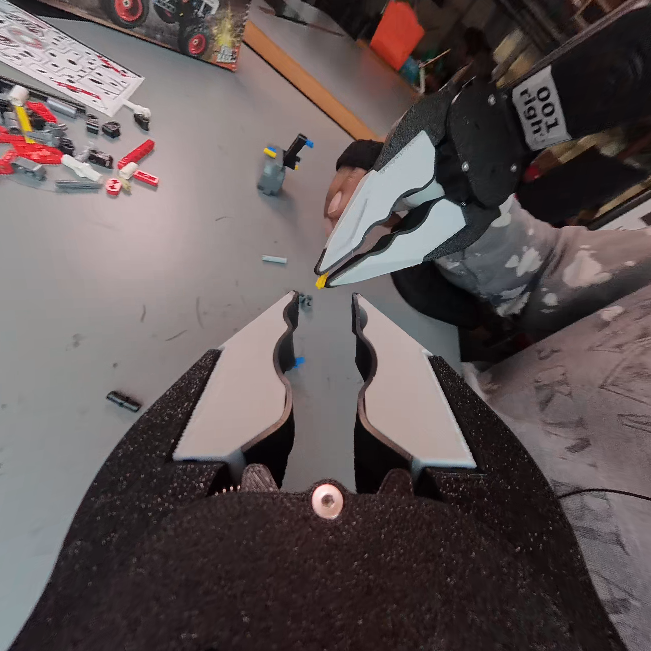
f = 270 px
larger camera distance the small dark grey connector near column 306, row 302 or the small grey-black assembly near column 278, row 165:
The small grey-black assembly.
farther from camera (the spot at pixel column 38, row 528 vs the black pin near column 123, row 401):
The black pin near column 123, row 401.
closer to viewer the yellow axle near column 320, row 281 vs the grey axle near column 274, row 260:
The yellow axle.
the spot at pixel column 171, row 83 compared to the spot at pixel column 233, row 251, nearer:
The spot at pixel column 233, row 251.
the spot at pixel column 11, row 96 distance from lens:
8 inches.
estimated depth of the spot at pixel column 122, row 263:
7 inches.
